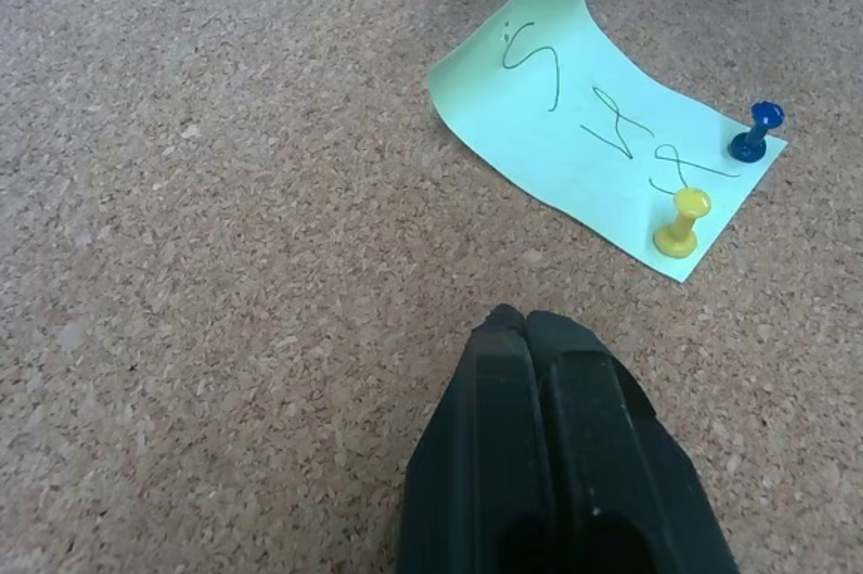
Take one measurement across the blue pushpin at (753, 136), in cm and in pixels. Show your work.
Physical size ≈ 1.4 cm
Edge pixels: (739, 161), (773, 103)
Size in the image = √((773 - 739)² + (161 - 103)²) = 67 px
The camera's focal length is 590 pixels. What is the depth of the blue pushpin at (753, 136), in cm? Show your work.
Depth = focal length × physical size / size in the image = 590 × 1.4 / 67 = 12.3 cm
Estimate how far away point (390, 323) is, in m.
0.109
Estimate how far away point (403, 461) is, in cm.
9.5
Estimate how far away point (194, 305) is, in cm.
11.1
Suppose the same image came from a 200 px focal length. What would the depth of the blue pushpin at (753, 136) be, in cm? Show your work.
Depth = focal length × physical size / size in the image = 200 × 1.4 / 67 = 4.2 cm
